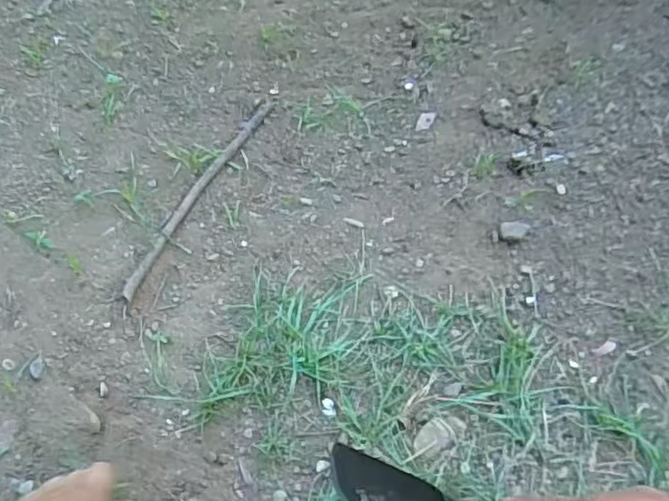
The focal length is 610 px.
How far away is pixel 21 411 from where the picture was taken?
1.745 feet

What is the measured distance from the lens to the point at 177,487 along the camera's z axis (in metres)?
0.517

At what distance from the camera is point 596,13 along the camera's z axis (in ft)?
2.807

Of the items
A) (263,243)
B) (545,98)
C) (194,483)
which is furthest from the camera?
(545,98)

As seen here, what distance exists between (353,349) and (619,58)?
0.510 metres

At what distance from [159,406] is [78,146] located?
0.335 meters

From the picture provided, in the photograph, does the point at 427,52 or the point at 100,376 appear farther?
the point at 427,52

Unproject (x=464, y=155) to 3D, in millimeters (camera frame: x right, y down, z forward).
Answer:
(140, -106, 733)

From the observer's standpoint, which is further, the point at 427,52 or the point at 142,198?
the point at 427,52

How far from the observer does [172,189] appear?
67.1cm

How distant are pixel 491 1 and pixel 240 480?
687 millimetres

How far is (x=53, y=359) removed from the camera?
0.563 metres

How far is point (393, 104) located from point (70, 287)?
44.1 centimetres

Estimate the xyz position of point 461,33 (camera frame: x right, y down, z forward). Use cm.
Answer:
(15.3, -27.5, 83.1)

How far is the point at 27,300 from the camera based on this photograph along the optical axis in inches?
23.29

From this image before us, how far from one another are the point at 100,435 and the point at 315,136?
41.5 centimetres

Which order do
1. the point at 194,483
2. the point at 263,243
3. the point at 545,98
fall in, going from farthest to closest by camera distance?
1. the point at 545,98
2. the point at 263,243
3. the point at 194,483

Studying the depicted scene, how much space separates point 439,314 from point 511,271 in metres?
0.091

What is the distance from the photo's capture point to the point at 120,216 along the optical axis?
64.4 centimetres

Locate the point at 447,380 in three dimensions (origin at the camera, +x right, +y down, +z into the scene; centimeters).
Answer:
(9.9, 12.1, 58.4)

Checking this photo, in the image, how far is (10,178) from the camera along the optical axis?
652 mm

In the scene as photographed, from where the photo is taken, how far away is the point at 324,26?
0.831 m

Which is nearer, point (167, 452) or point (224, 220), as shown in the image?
point (167, 452)
